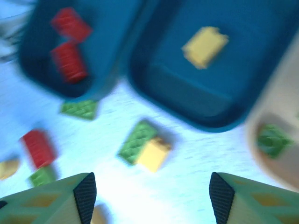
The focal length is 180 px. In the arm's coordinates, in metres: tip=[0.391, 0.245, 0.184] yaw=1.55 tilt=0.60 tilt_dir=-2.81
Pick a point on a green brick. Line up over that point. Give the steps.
Green brick: at (272, 139)
Going straight down, the gripper lands at: (181, 149)
Offset right in the image ~ 0.108 m
Offset up in the image ~ 0.015 m
Image right, in the arm's axes = (cos(yaw), sin(yaw)) = (cos(1.55), sin(1.55)) = (0.021, 1.000)
Image up, in the arm's axes = (-sin(yaw), cos(yaw)) = (-1.000, 0.021)
Move = offset right * image right + offset up * image up = 0.108 * (0.021, 1.000) + 0.015 * (-1.000, 0.021) = (-0.013, 0.108) m
Goal = tip + move = (0.391, 0.245) + (-0.013, 0.108) = (0.378, 0.353) m
Distance to move = sqrt((-0.013)**2 + 0.108**2) = 0.109 m
Lined up before moving (within 0.02 m)? 0.109 >= 0.02, so no
